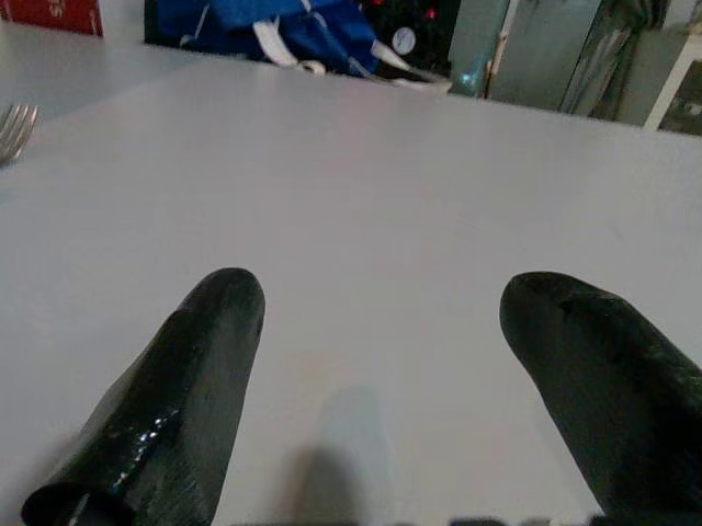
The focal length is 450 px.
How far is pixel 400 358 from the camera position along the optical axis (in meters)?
0.160

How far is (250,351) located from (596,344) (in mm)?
65

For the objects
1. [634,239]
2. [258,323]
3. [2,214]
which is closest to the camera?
[258,323]

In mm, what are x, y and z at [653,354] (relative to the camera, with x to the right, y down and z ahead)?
(45, 14, 66)

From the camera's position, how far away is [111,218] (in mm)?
218

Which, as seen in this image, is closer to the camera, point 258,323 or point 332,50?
point 258,323

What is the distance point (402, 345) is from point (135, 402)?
0.388 feet

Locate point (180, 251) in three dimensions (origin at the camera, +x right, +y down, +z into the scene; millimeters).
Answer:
(-77, -3, 201)

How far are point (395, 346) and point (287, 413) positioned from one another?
0.049 m

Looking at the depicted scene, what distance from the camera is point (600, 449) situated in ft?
0.240

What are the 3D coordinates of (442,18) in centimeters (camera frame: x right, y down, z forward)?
(21.8, -57.6, 106.4)

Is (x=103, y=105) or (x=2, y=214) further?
(x=103, y=105)

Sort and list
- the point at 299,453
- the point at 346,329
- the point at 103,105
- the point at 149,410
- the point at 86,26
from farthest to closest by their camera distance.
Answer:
the point at 86,26 > the point at 103,105 > the point at 346,329 > the point at 299,453 > the point at 149,410

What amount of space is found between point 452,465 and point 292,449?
46 millimetres

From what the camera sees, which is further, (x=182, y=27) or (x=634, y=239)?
(x=182, y=27)

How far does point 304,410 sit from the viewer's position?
137 mm

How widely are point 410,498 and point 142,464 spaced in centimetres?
8.5

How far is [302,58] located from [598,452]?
78.3 centimetres

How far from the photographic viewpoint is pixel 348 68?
0.769 meters

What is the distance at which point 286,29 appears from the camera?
74.6 centimetres

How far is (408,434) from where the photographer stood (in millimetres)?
134

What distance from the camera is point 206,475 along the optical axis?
6.8 cm

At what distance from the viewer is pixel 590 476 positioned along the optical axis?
77 mm
